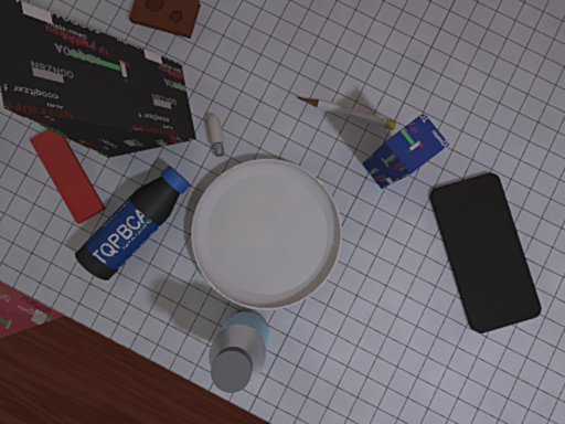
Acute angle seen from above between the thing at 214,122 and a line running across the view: 79 deg
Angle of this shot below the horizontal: 86 deg
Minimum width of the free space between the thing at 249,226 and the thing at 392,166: 5.0 cm
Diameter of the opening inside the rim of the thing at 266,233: 15.1 cm
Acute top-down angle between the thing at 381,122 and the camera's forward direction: 76 deg
